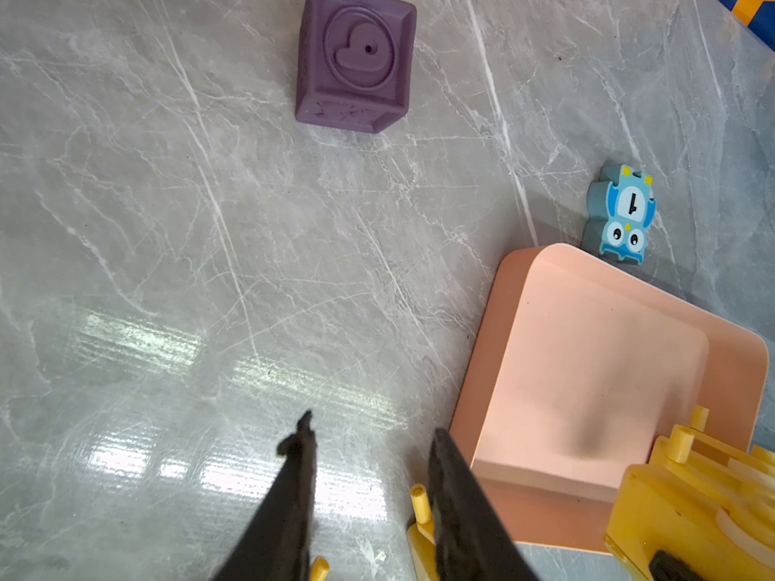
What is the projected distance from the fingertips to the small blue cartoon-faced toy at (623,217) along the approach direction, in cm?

Around 21.2 centimetres

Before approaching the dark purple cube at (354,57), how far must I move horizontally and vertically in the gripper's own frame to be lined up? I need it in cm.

Left by 1.2 centimetres; up by 7.5 centimetres

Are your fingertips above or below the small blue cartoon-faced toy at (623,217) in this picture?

Below

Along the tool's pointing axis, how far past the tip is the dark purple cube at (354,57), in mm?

Around 151 millimetres

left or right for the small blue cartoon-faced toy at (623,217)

Right

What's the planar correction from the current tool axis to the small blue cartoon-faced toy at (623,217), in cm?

Right by 19.4 centimetres; down by 3.7 centimetres

